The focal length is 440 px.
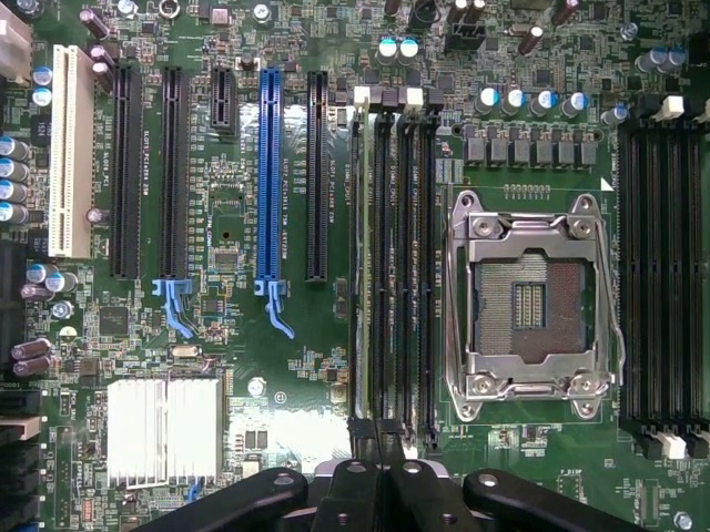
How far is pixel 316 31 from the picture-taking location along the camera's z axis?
196 mm

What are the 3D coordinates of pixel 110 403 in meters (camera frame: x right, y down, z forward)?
(-0.101, 0.055, 0.179)

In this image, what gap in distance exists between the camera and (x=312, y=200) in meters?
0.19

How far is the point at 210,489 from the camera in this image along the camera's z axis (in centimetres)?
18.8

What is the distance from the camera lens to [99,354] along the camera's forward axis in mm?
187

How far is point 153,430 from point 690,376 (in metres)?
0.24

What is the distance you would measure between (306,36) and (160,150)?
0.08 metres

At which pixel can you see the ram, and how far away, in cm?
(357, 266), 19.4 cm

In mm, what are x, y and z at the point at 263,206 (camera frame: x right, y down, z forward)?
(-39, -28, 187)

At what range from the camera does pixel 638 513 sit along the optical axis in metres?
0.20

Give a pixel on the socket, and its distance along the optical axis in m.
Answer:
(533, 294), 0.196 m

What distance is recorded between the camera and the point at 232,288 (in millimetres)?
191

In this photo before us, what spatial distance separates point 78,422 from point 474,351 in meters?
0.17

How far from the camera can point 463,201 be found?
0.20m

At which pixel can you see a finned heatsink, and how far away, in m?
(168,427), 0.181 m

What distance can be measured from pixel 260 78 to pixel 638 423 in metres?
0.23

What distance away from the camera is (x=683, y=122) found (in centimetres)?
19.3
